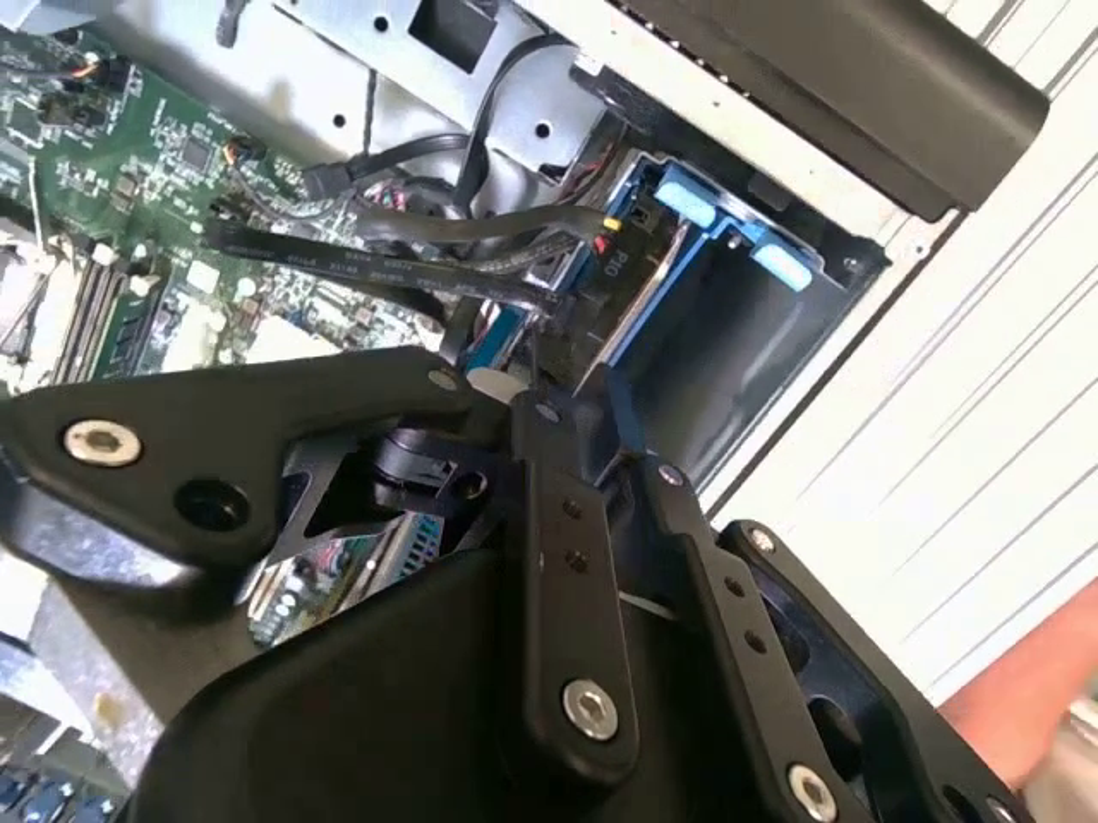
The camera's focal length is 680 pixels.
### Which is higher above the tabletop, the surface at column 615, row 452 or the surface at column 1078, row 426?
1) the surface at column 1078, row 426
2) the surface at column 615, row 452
2

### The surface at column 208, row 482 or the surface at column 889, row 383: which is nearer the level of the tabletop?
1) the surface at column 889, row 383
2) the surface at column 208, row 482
1

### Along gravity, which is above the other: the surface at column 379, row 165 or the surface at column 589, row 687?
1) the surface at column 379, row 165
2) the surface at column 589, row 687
2

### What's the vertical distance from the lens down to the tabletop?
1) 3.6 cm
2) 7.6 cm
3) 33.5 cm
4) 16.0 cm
3

